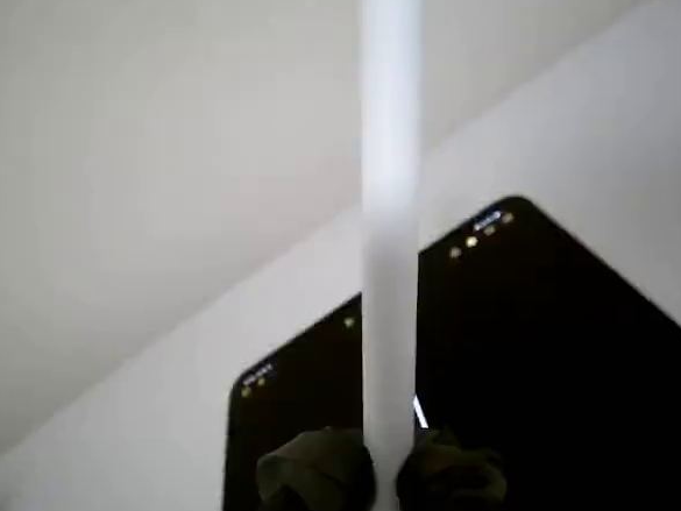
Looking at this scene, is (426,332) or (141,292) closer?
(426,332)

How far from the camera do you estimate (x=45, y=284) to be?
351mm

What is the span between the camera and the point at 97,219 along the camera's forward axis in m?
0.329

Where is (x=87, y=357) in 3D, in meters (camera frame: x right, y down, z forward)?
(-0.260, 0.105, 0.400)

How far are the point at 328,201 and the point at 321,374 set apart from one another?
0.542 feet

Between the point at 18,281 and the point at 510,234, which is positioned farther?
the point at 18,281

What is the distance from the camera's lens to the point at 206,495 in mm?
226

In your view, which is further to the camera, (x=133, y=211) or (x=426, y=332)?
(x=133, y=211)

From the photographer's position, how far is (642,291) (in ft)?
0.544

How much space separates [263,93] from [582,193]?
0.714 feet

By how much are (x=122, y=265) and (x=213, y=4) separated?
0.224 m

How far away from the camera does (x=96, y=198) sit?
0.319 m

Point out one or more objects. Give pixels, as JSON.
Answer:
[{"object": "pencil", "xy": [388, 238]}]

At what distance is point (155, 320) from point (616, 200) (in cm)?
37.7

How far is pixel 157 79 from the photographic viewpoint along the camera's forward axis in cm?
28.5

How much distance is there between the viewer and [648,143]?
8.27 inches

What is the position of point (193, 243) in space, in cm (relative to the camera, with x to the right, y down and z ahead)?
(-13.1, -1.0, 35.4)

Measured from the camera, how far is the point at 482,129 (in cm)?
31.5
